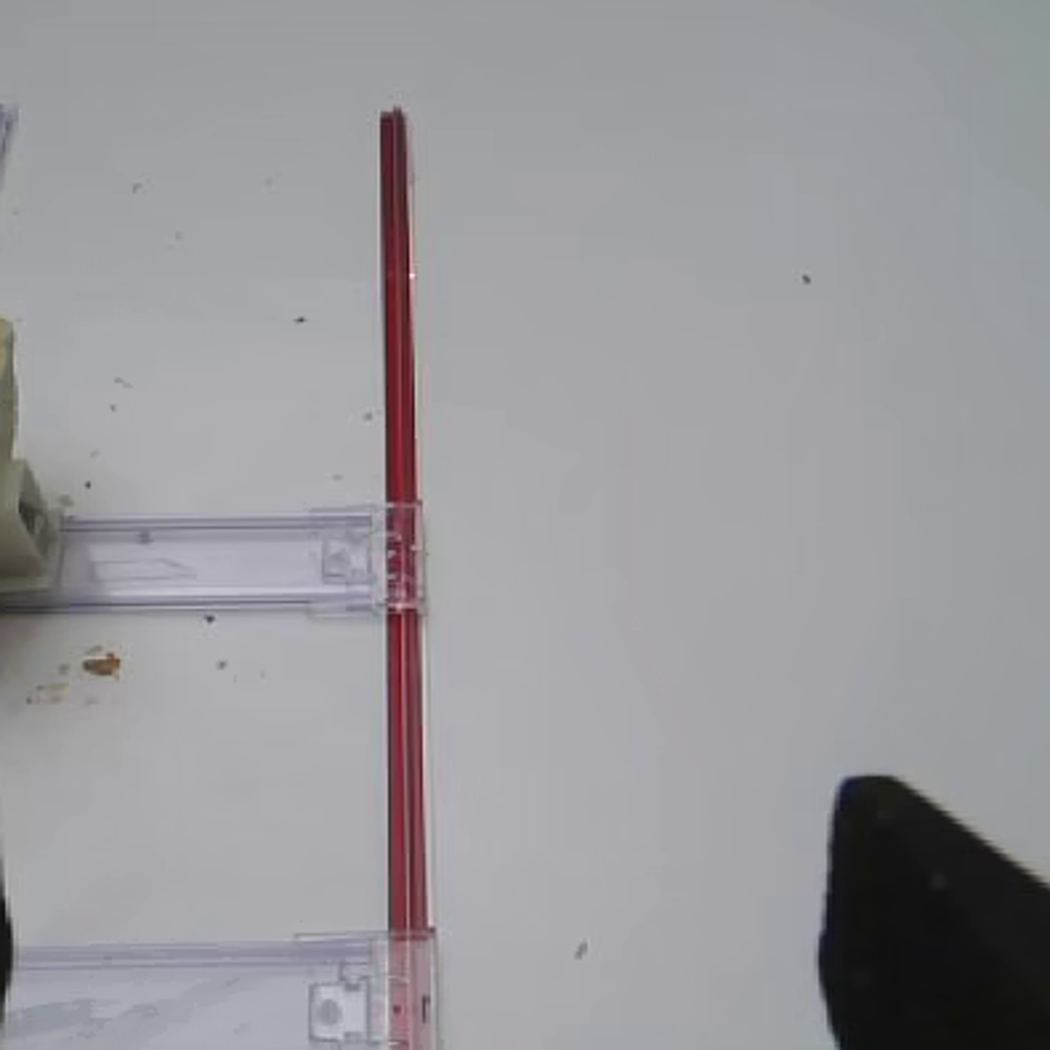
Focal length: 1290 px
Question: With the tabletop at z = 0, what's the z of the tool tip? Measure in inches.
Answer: To bring its tips level with the tabletop, the hand must descend 8.7 inches.

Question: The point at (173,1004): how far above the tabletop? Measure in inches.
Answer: Relative to the tabletop, the height of the point at (173,1004) is 0.0 inches.

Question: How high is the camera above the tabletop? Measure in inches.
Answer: The lens's height over the tabletop is 13.3 inches.

